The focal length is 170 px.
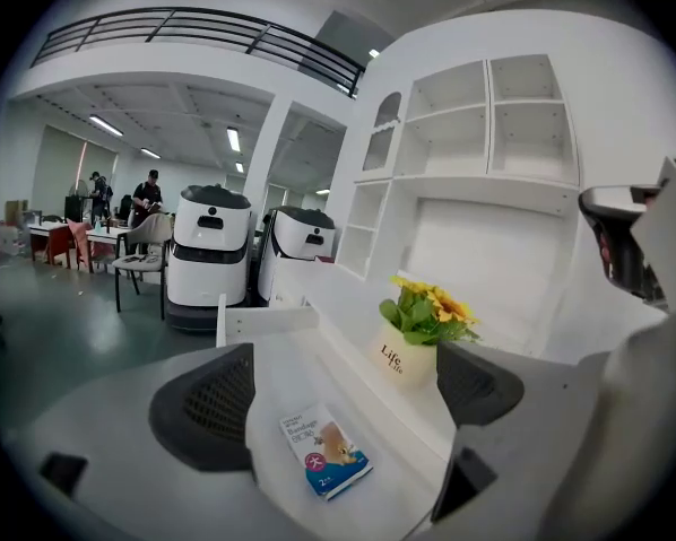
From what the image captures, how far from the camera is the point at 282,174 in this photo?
4.294 meters

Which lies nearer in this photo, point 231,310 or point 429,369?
point 429,369

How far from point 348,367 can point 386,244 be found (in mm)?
583

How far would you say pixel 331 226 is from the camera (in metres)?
1.458

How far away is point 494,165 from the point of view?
364 millimetres

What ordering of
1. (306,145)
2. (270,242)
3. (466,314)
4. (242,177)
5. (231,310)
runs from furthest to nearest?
(242,177)
(306,145)
(270,242)
(231,310)
(466,314)

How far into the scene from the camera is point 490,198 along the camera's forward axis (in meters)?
0.500

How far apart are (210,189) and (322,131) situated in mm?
2217

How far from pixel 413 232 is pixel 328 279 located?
0.597 metres

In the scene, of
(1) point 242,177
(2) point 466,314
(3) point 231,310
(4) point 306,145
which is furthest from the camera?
(1) point 242,177

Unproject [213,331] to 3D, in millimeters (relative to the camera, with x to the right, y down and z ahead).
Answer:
(-917, 455, 1075)

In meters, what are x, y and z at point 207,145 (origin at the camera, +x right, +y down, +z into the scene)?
(-3.275, -3.040, 3.019)

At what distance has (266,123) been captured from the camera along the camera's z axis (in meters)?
1.403

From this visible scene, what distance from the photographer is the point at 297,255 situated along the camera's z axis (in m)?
1.344

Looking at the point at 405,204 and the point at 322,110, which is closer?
the point at 405,204

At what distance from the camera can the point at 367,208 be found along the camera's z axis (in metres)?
0.986

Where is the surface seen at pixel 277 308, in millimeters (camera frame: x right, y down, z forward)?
(-176, 112, 479)

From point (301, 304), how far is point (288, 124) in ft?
9.465

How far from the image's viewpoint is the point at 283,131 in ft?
7.544

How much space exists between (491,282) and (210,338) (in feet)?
5.476

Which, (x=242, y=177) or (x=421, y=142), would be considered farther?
(x=242, y=177)

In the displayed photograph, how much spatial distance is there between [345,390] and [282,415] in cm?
14.9

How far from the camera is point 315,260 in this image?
1215mm
